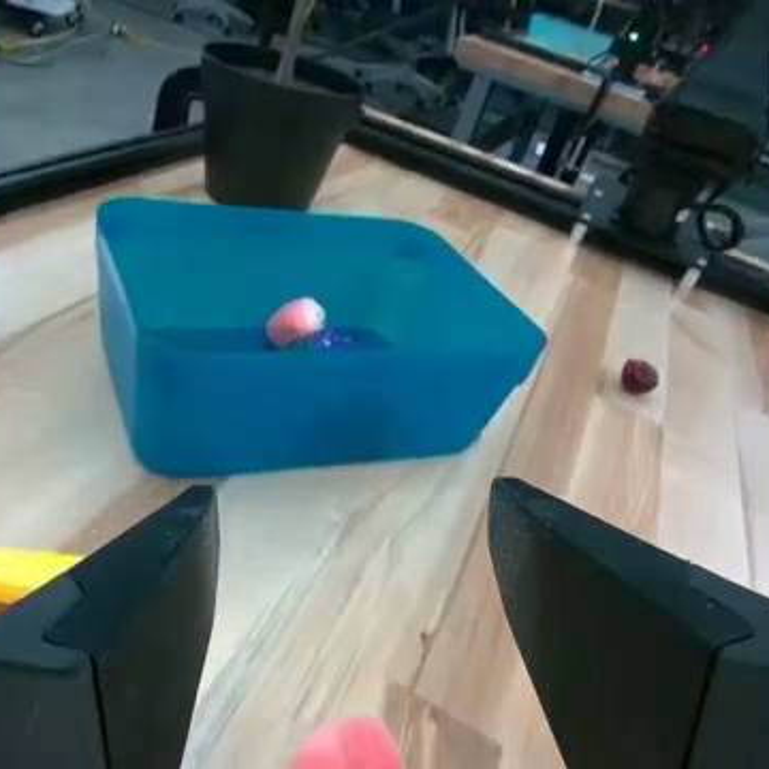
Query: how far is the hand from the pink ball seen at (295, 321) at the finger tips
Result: It's 0.255 metres.
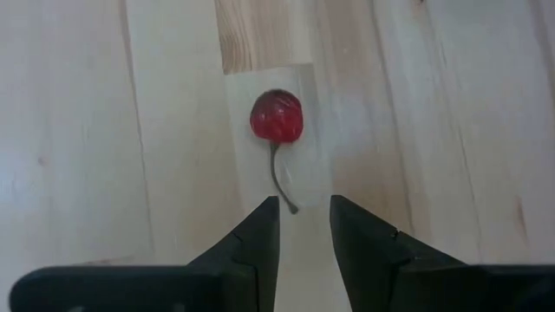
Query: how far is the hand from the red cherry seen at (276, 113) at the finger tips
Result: It's 0.041 metres.
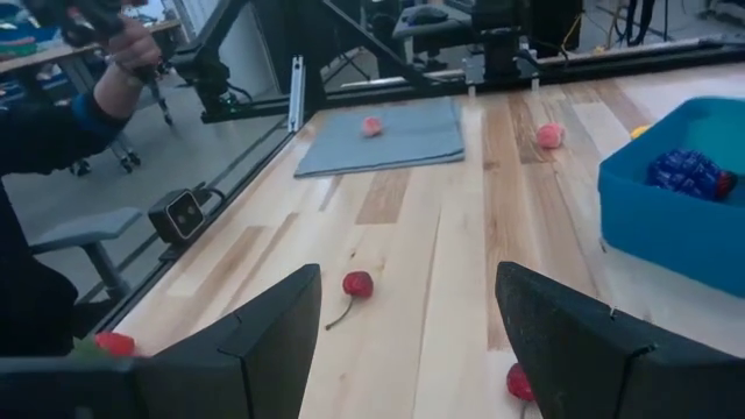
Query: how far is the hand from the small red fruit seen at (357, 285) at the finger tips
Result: It's 0.194 metres.
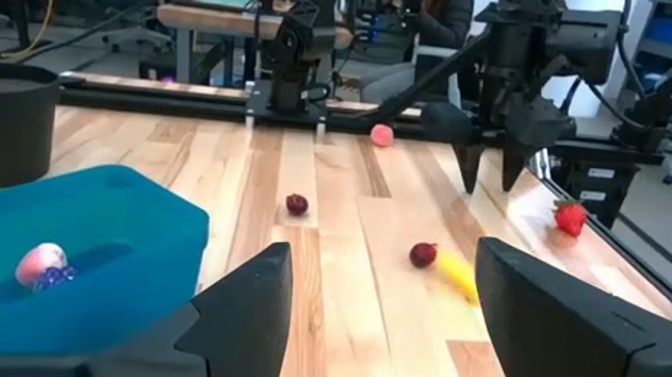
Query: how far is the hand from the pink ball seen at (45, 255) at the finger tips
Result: It's 0.305 metres.
